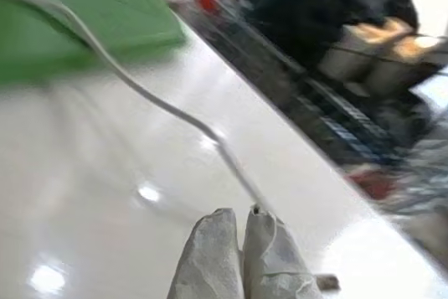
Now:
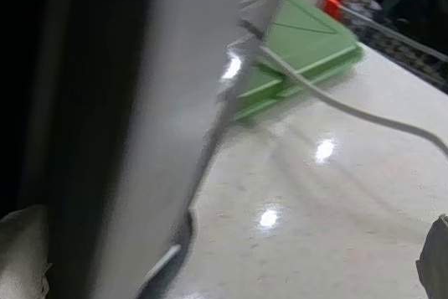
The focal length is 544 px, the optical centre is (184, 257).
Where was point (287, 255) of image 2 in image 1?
[40, 219]
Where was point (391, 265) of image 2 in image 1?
[151, 245]
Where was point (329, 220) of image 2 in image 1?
[98, 193]
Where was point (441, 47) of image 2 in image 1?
[297, 56]
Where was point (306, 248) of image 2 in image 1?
[63, 215]
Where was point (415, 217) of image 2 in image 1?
[191, 206]
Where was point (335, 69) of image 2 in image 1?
[154, 51]
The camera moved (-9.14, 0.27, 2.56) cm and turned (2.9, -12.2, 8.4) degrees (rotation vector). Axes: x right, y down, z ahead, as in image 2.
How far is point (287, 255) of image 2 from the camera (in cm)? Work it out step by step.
Same point in image 1: (40, 219)
Lens distortion: small
With the camera's turn undone = (40, 219) rotated by (-2.9, 12.2, -8.4) degrees = (157, 260)
Disparity in x = 157 - 287 = -130 px
Pixels from centre = 157 - 184 = -27 px
Depth = (focal length * move right - pixels from centre * move ahead) / disparity = (544 * (-9.14) - (-27) * 2.56) / (-130) = (-4972.16 - (-69.12)) / (-130) = -4903.04 / (-130) = 37.7 cm
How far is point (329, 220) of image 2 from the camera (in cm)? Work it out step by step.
Same point in image 1: (98, 193)
Lens distortion: small
With the camera's turn undone = (98, 193) rotated by (-2.9, 12.2, -8.4) degrees = (208, 226)
Disparity in x = 208 - 329 = -121 px
Pixels from centre = 208 - 184 = 24 px
Depth = (focal length * move right - pixels from centre * move ahead) / disparity = (544 * (-9.14) - 24 * 2.56) / (-121) = (-4972.16 - 61.44) / (-121) = -5033.6 / (-121) = 41.6 cm
